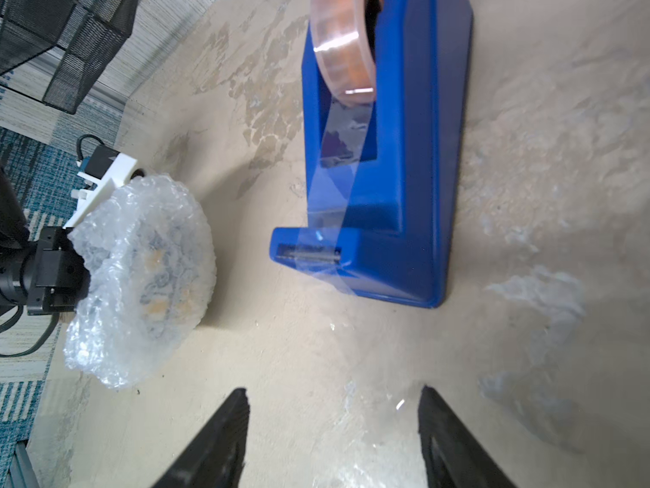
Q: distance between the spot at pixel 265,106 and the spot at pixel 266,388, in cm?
23 cm
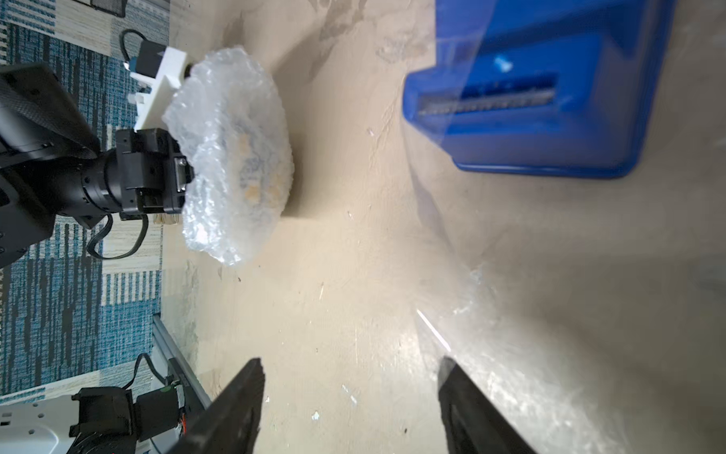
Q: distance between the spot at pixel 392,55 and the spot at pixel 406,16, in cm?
2 cm
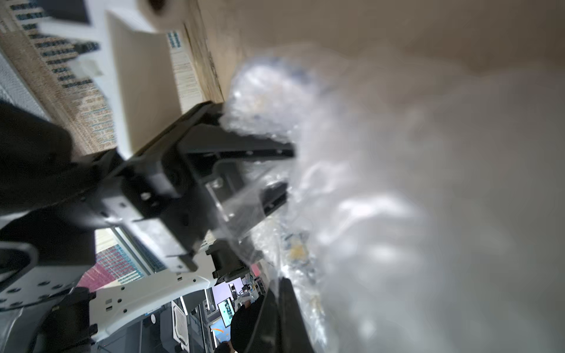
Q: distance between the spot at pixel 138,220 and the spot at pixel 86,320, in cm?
36 cm
